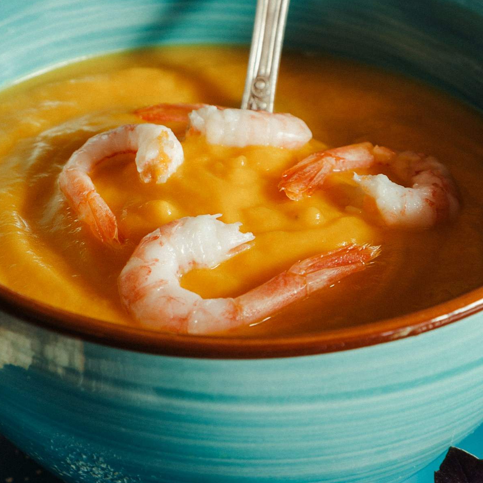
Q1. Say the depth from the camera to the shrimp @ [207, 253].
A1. Seen from the camera, the shrimp @ [207, 253] lies at a depth of 36.1 centimetres.

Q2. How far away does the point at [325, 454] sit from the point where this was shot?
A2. The distance between the lens and the point at [325, 454] is 32.7 centimetres.

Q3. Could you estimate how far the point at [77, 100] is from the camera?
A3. The point at [77, 100] lies at roughly 42.8 centimetres from the camera.

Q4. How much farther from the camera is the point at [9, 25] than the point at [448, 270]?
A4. The camera's distance to the point at [9, 25] is greater than its distance to the point at [448, 270] by 5.7 centimetres.

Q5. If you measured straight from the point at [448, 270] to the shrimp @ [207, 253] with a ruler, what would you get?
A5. As the crow flies, the point at [448, 270] to the shrimp @ [207, 253] is 5.0 centimetres.

